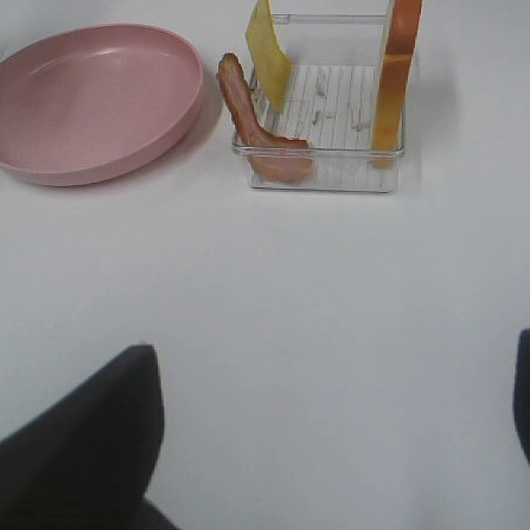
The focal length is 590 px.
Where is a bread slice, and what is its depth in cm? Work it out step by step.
Pixel: (403, 14)
Opposite edges: (382, 56), (410, 61)
Span in pixels = sqrt((410 - 382)**2 + (61 - 56)**2) = 28 px
Real span ~ 2.0 cm
Depth = focal length * real span / span in pixels = 590 * 2.0 / 28 = 42.1 cm
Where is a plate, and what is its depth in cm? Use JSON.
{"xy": [84, 106], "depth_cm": 55.3}
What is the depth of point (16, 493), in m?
0.069
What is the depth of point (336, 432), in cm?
35.3
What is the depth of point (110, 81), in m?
0.577
